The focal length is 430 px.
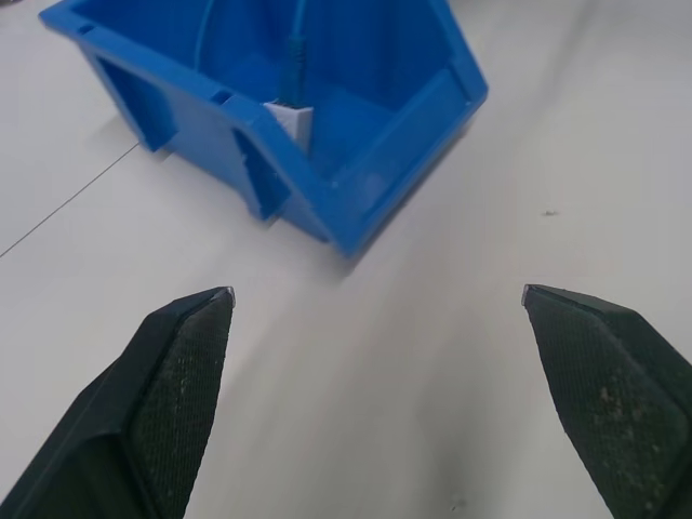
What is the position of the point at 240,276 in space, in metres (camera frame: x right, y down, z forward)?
(-0.052, 0.007, 0.212)

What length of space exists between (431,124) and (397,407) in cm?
13.0

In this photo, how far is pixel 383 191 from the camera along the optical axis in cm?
19.0

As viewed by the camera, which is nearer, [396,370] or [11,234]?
[396,370]

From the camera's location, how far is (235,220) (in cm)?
23.2

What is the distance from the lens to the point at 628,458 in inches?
2.61

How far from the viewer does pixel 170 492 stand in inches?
2.56

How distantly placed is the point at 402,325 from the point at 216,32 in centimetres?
20.7

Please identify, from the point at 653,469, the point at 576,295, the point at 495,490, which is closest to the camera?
the point at 653,469

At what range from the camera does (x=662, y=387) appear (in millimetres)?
60

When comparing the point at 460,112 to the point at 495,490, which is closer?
the point at 495,490

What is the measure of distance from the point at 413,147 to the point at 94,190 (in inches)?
7.61

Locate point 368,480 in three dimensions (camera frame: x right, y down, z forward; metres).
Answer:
(0.008, 0.081, 0.157)

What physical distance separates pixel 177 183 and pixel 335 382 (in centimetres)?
15.5

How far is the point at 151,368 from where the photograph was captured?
0.210ft

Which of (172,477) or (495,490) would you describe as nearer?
(172,477)

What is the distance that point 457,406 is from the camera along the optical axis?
6.53 inches

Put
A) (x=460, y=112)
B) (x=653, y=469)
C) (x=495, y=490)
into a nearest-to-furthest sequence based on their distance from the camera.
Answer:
(x=653, y=469) → (x=495, y=490) → (x=460, y=112)

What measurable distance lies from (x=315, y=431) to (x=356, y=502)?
0.096 ft

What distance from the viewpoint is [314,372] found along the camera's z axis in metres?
0.181

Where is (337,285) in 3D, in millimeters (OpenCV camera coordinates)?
(-4, 12, 204)

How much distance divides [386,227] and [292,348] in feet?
0.253

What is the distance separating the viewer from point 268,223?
0.748 ft
